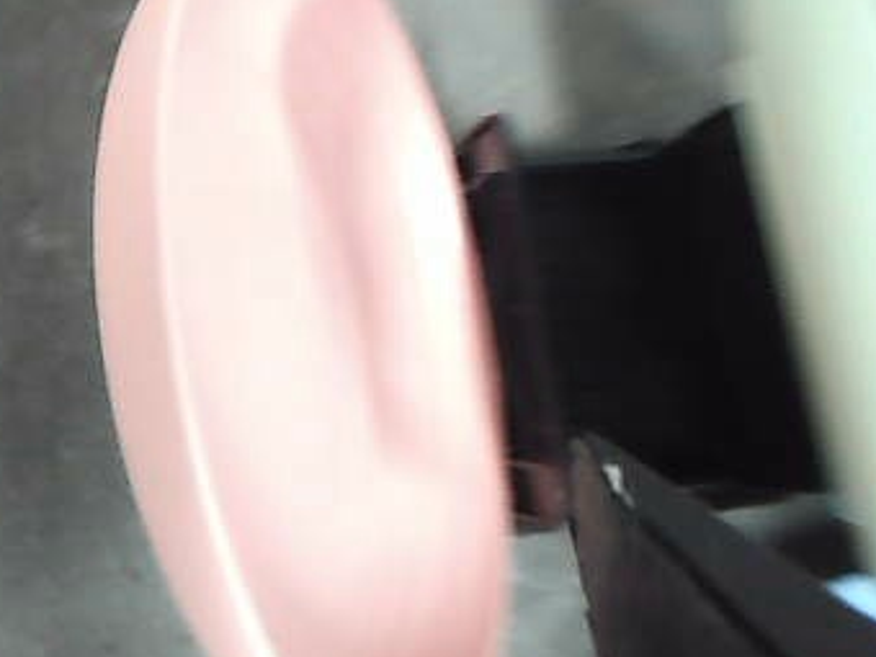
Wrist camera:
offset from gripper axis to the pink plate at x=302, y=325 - right by 0.3 inches; down by 2.5 inches
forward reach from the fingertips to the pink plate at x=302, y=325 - 6.4 inches
